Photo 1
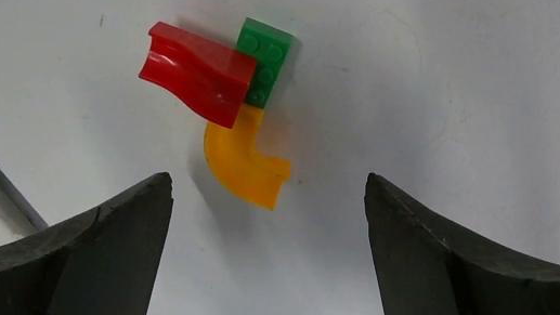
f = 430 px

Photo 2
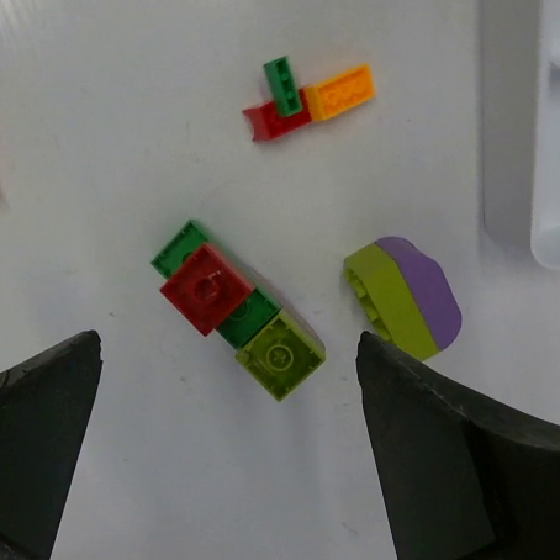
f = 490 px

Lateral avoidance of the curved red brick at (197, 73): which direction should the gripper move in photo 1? right
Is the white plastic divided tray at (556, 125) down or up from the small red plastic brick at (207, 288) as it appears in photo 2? up
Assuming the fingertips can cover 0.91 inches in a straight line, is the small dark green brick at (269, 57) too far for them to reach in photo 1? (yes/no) Yes
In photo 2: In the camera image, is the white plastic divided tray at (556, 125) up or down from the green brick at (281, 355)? up
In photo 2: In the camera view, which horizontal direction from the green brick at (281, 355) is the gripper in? left
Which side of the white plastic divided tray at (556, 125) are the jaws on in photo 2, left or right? left
